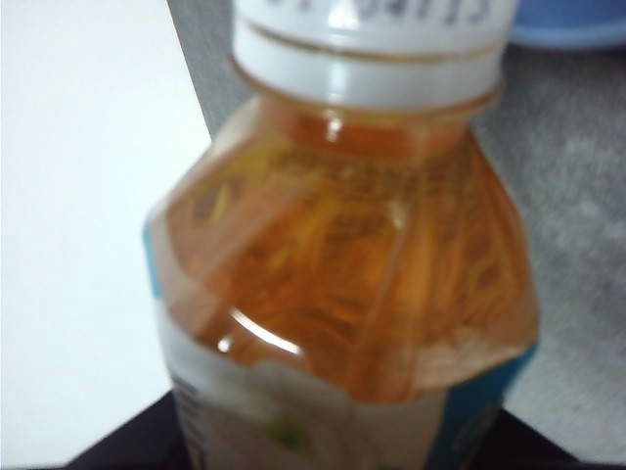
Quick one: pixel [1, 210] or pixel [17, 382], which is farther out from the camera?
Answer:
Pixel [17, 382]
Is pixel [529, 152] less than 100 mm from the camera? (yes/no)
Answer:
No
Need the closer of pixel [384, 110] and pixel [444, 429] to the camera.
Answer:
Pixel [444, 429]
